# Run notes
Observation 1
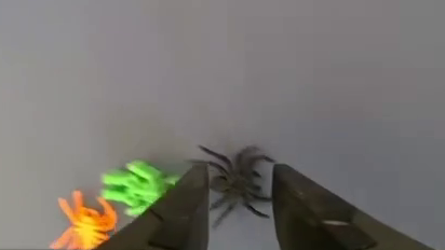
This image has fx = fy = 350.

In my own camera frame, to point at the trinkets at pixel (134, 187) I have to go down.
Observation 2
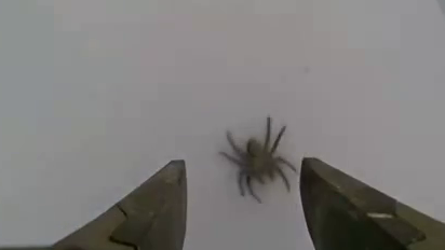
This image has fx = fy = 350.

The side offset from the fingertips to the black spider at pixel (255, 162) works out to 10 mm right.
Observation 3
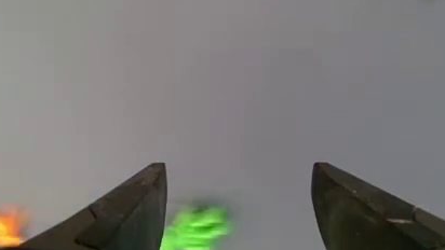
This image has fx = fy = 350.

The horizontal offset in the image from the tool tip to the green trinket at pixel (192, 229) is 18 mm left.
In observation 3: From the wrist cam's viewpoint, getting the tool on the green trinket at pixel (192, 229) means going down.
